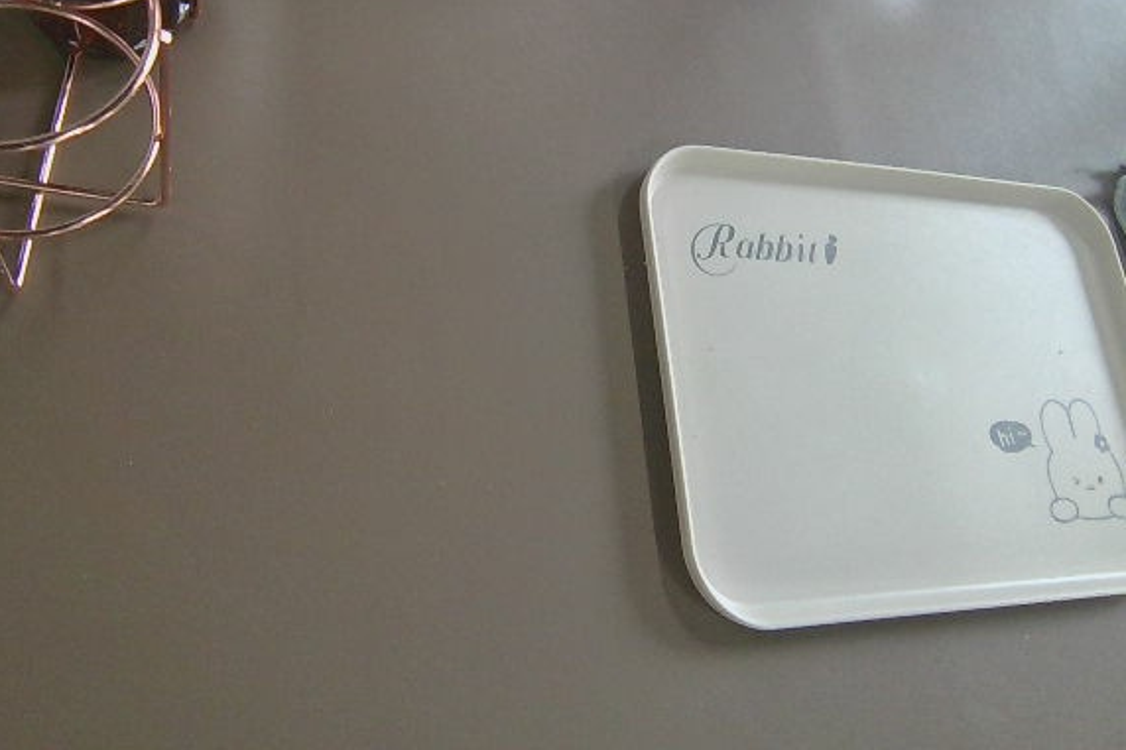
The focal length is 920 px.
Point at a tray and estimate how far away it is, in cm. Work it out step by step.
Position in the image: (849, 457)
Edges: (877, 166), (877, 619)
Apparent size = 619 - 166 = 453 px
True size: about 22.7 cm
Distance from the camera = focal length * true size / apparent size = 920 * 22.7 / 453 = 46.1 cm
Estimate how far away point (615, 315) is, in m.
0.41
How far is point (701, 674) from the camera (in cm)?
36.7
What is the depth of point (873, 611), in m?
0.40
